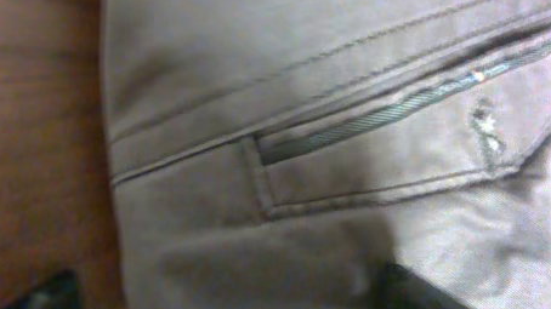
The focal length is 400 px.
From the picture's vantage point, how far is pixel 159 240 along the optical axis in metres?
0.094

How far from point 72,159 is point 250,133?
5.2cm

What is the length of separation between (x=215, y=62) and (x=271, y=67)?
0.014 meters

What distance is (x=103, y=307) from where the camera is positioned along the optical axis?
0.104 m

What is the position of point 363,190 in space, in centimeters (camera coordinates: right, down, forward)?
(2.2, 0.9, 10.2)

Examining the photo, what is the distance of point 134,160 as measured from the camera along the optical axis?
0.095 meters

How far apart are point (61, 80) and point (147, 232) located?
50mm

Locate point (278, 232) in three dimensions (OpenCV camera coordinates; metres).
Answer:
(0.000, 0.019, 0.095)

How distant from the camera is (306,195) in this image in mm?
98

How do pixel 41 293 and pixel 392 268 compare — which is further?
pixel 392 268

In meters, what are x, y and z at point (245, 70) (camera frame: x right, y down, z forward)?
(-0.007, -0.020, 0.095)

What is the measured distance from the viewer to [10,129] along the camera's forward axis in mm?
95

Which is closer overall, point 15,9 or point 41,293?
point 41,293

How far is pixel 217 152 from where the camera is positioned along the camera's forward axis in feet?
0.308

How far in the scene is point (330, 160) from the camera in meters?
0.100

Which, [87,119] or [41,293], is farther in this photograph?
[87,119]

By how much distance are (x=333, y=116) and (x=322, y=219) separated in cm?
2.6

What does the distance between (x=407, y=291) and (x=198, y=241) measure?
0.047 m

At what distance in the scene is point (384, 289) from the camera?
0.337ft

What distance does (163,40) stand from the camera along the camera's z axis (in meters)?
0.092
